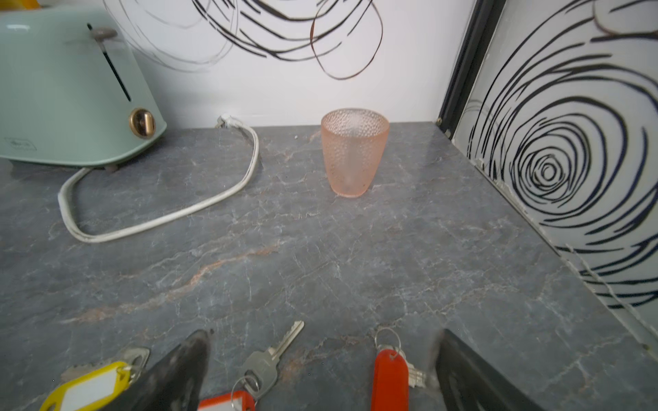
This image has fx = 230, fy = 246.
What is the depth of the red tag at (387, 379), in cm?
15.1
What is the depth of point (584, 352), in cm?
16.6
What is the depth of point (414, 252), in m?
0.228
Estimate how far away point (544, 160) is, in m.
0.291
